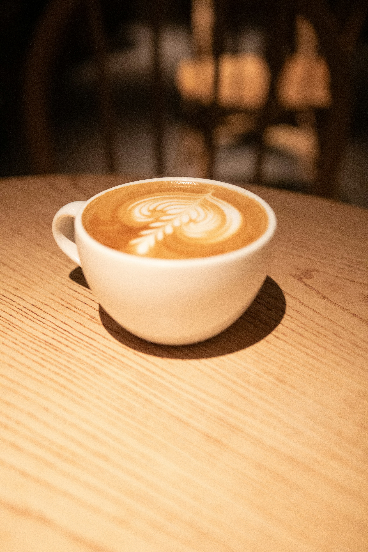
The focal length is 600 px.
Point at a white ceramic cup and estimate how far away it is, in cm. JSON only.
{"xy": [168, 281], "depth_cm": 27.8}
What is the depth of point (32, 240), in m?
0.420
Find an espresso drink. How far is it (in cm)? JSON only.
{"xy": [175, 219], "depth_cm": 32.5}
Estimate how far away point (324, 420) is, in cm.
28.5
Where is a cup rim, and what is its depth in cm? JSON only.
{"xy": [191, 259], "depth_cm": 28.0}
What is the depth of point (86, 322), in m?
0.341
